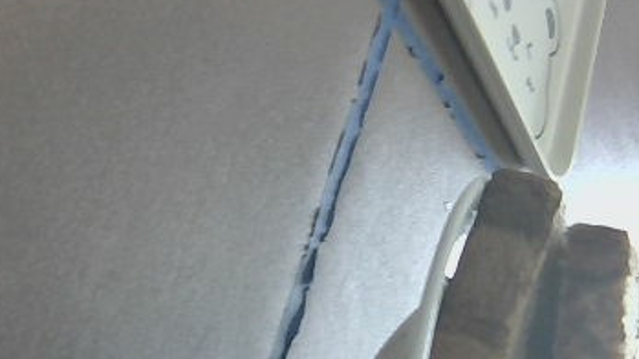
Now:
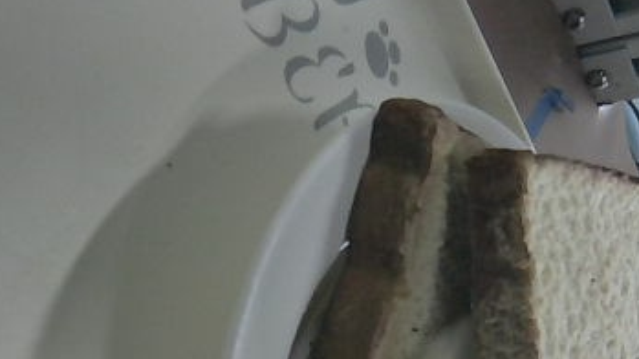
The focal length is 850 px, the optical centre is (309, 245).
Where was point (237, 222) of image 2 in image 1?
out of view
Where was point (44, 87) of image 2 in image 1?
out of view
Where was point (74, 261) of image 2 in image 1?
out of view
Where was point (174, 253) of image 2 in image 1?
out of view
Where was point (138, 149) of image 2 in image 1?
out of view
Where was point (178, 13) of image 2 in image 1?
out of view
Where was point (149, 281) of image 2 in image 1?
out of view
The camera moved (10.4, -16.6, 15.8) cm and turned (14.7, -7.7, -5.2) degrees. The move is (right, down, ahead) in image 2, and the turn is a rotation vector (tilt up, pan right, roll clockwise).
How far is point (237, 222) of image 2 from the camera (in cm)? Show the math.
In image 1: out of view, so can't triangulate
Depth by eye ≈ 22.0 cm
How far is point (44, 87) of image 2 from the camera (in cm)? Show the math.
In image 1: out of view, so can't triangulate
Depth by eye ≈ 17.9 cm
